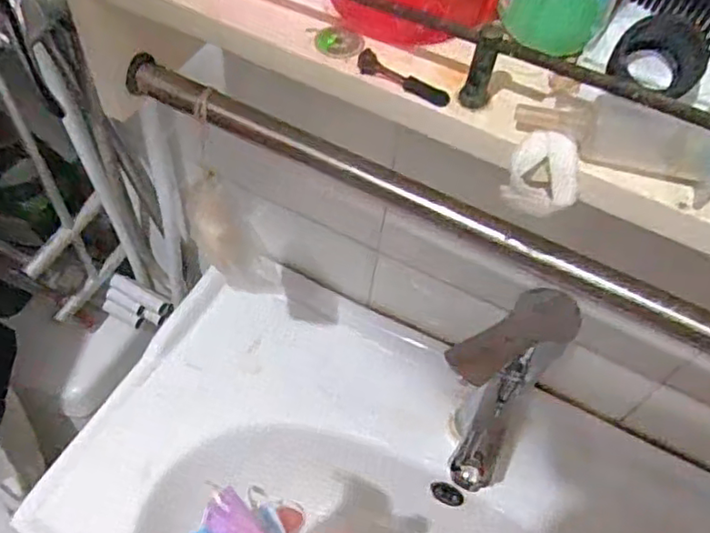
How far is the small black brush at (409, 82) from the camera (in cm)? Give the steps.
Opposite edges: (358, 56), (446, 106)
True span across the line of sight ≈ 4.2 cm
Span in pixels = √((446 − 358)² + (106 − 56)²) = 101 px
Focal length ≈ 640 px
Distance = focal length × true span / span in pixels = 640 × 4.2 / 101 = 26.6 cm
